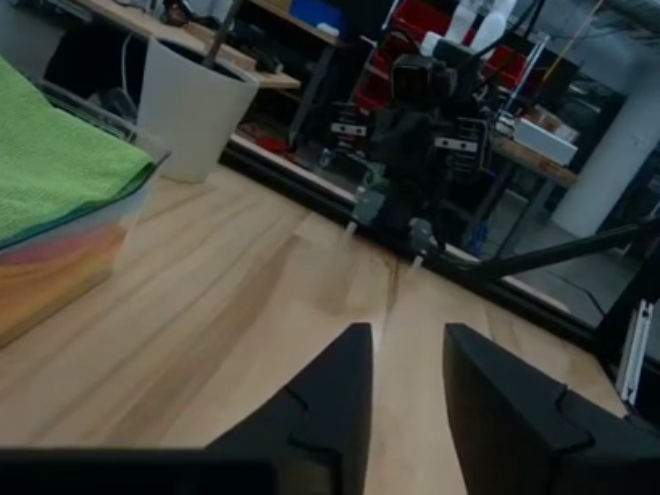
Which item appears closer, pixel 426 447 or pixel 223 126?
pixel 426 447

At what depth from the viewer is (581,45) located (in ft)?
16.917

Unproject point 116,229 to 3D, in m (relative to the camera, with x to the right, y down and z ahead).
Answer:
(-0.149, -0.012, 0.380)

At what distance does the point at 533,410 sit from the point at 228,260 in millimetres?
470

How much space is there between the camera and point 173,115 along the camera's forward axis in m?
0.611

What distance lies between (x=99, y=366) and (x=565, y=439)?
0.319 meters

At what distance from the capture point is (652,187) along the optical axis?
16.574 feet

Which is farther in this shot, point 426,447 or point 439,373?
point 439,373

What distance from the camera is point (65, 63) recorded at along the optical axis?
266.8cm

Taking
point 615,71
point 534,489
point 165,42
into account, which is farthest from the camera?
point 615,71

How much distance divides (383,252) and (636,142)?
212.67 inches

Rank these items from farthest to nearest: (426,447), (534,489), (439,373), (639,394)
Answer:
(639,394) > (439,373) > (426,447) > (534,489)

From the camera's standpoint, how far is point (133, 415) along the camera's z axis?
0.303 m

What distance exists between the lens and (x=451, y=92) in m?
0.576

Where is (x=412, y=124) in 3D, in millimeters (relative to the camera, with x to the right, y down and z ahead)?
(92, -136, 577)

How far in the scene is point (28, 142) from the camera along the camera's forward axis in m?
0.326

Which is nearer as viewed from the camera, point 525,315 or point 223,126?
point 223,126

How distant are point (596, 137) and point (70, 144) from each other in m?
5.724

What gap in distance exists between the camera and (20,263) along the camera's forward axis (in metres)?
0.295

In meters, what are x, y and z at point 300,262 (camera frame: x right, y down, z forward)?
(-0.031, 0.017, 0.591)

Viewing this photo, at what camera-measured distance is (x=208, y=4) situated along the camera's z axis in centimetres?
229.3

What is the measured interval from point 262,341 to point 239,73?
1.340ft

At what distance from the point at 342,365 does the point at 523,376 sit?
0.091 feet
